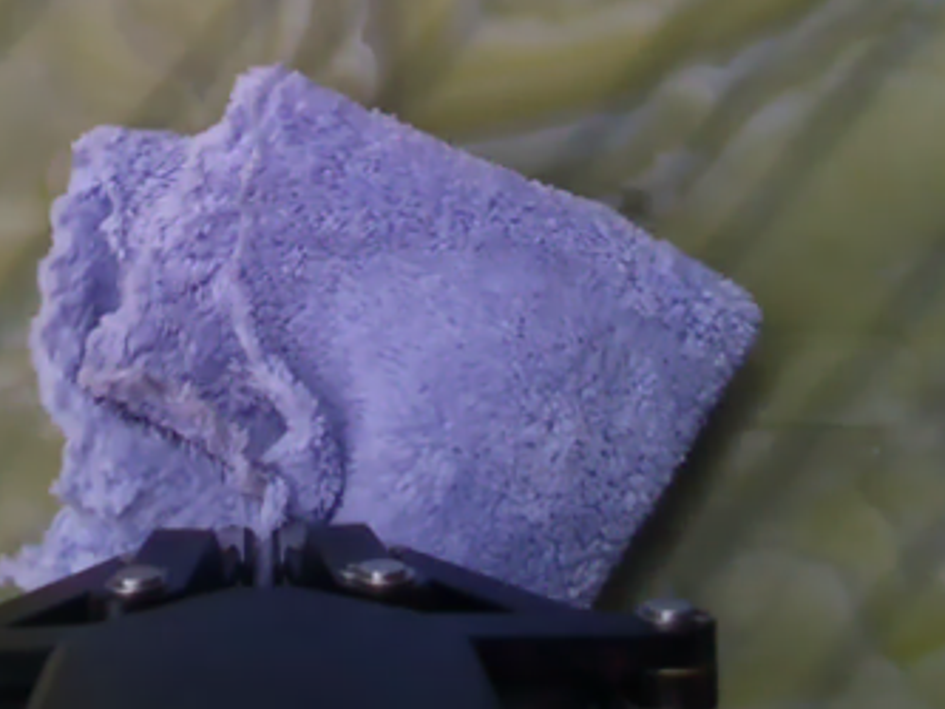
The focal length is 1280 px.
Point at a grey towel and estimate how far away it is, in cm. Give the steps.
Pixel: (373, 338)
Edge pixels: (40, 311), (709, 408)
Size in pixels = sqrt((709 - 40)^2 + (408 - 311)^2) = 676 px
Actual size: about 12.5 cm
Distance from the camera = focal length * actual size / size in pixels = 1280 * 12.5 / 676 = 23.7 cm
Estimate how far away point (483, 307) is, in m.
0.23
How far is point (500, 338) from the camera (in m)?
0.23
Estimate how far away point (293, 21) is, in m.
0.29
